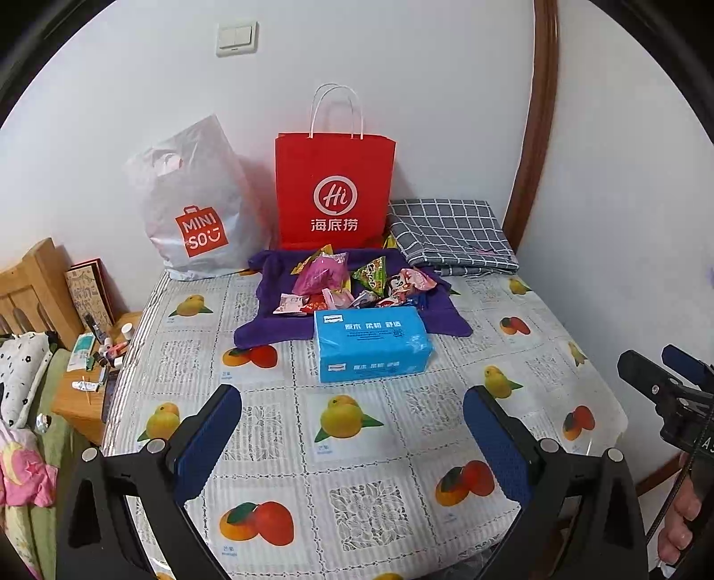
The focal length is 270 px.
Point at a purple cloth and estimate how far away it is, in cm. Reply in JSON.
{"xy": [440, 312], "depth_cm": 44.9}
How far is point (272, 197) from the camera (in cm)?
58.8
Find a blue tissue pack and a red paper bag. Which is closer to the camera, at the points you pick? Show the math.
Blue tissue pack: at (373, 344), depth ~ 35.3 cm
Red paper bag: at (335, 188), depth ~ 49.0 cm
Comparison: 35.3 < 49.0
Answer: blue tissue pack
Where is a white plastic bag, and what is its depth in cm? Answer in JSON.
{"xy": [197, 201], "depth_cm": 40.4}
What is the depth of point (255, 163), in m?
0.526
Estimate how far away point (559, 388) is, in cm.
37.0
